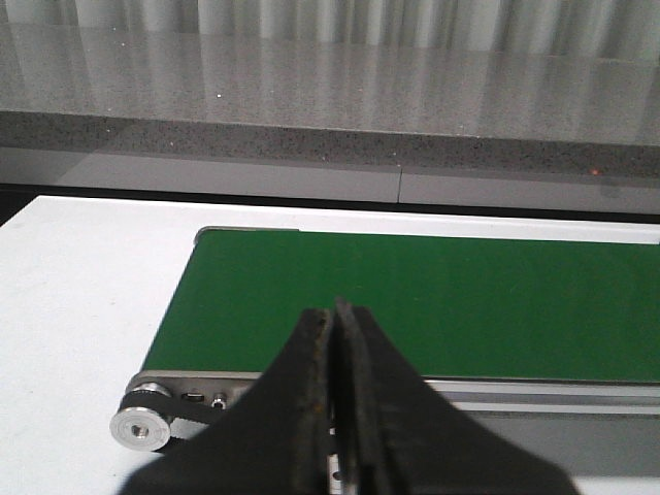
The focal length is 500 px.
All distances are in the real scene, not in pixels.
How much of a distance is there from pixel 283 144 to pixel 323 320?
1.506 feet

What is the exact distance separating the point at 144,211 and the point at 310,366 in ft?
1.686

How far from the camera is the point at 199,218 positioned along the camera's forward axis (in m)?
0.555

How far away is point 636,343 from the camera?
0.294 metres

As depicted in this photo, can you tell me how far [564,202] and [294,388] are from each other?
23.24 inches

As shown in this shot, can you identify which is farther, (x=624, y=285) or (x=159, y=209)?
(x=159, y=209)

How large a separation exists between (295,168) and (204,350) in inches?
12.96

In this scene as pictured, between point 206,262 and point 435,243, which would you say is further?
point 435,243

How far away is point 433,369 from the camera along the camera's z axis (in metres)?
0.268

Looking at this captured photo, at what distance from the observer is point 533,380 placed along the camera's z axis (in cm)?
26.7

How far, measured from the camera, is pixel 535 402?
0.882 ft

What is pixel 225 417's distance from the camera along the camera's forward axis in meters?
0.072

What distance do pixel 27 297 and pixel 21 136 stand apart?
228 mm

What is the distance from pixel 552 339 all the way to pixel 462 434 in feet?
0.840

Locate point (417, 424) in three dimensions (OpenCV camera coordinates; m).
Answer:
(0.012, 0.027, 0.070)

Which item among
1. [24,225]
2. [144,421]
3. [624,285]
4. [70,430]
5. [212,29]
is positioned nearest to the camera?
[144,421]

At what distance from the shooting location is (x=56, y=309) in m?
0.403

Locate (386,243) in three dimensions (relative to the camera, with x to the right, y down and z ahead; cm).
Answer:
(4.2, 1.5, 38.5)

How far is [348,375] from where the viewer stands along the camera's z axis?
10.2cm

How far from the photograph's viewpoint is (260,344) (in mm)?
280

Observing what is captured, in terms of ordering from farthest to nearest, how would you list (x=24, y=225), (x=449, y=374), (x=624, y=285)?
(x=24, y=225)
(x=624, y=285)
(x=449, y=374)

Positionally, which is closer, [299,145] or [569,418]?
[569,418]

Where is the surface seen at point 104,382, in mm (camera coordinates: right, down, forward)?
(-151, 105, 340)
